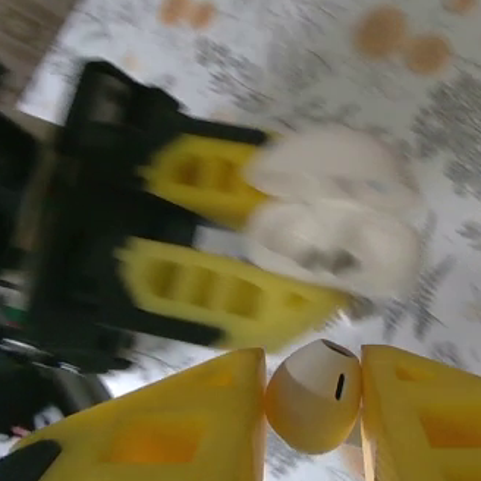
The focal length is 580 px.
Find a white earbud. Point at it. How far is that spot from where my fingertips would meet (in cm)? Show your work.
Where the fingertips would meet: pixel (313, 374), depth ≈ 9.3 cm
White earbud: pixel (316, 396), depth ≈ 8.4 cm
Forward = object depth − fingertip depth = 8.4 − 9.3 = -0.9 cm
Right of the fingertips ≈ 0.0 cm
Down from the fingertips ≈ 0.0 cm
Total distance = √(forward² + right² + down²) = √((-0.9)² + 0.0² + 0.0²) = 0.9 cm
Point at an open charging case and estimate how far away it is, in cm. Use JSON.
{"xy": [332, 223], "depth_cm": 15.1}
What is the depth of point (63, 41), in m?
0.60
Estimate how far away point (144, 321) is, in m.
0.16
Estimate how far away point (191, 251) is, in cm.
16.4
